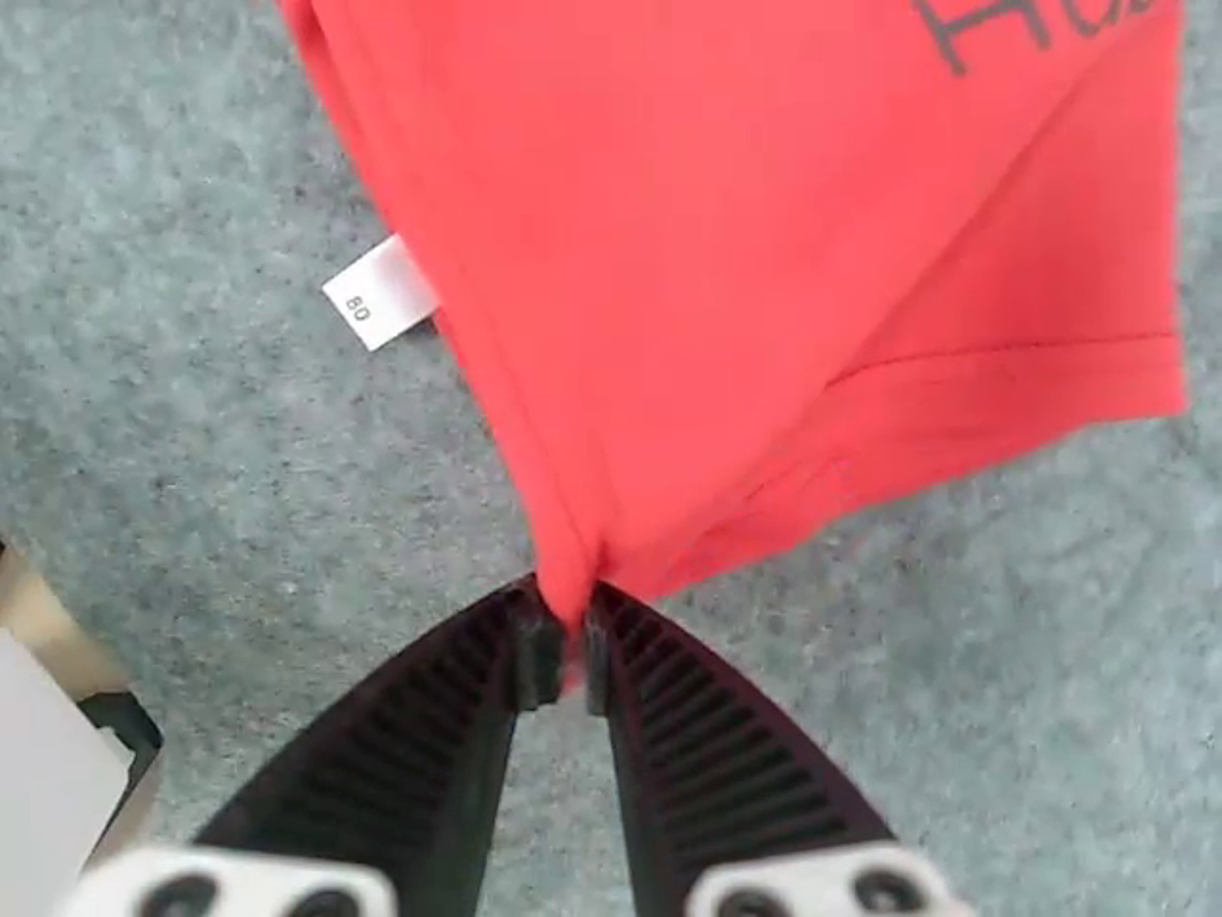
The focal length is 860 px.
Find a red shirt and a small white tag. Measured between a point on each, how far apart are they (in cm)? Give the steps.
Red shirt: pixel (764, 251), depth: about 15.1 cm
Small white tag: pixel (373, 291), depth: about 16.8 cm
Offset in the image plane: about 7.3 cm
Depth offset = 16.8 - 15.1 = 1.7 cm
Distance = sqrt(offset in the image plane^2 + depth offset^2) = sqrt(7.3^2 + 1.7^2) = 7.5 cm
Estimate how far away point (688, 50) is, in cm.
14.2
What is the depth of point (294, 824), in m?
0.08
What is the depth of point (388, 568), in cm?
18.9
